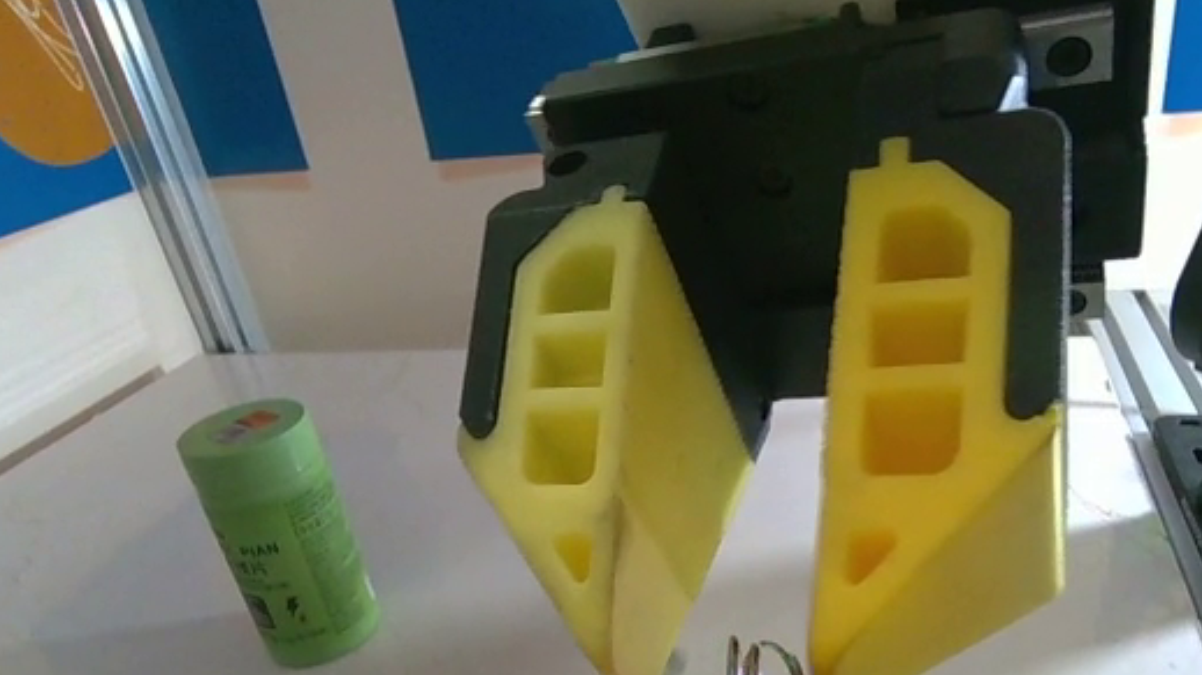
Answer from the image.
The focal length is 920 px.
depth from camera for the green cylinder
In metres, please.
0.348

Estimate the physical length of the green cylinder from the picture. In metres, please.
0.114

